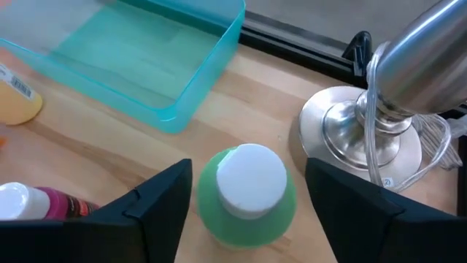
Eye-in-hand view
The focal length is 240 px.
Question: Find which of the white cap at (252, 172) and the yellow-orange bottle at (20, 99) lies farther from the camera.
Answer: the yellow-orange bottle

Question: Would you say the green bottle at (246, 192) is wider than 0.02 meters? Reply YES or NO.
Answer: YES

Question: Find which of the small pink bottle at (30, 203) and the green bottle at (246, 192) lies farther from the camera.
Answer: the small pink bottle

Question: Taking depth into account, what's the distance between the yellow-orange bottle at (20, 99) and the green bottle at (246, 192)?
Answer: 0.298 meters

Question: dist the white cap at (252, 172) to the small pink bottle at (30, 203)?
Answer: 0.147 meters

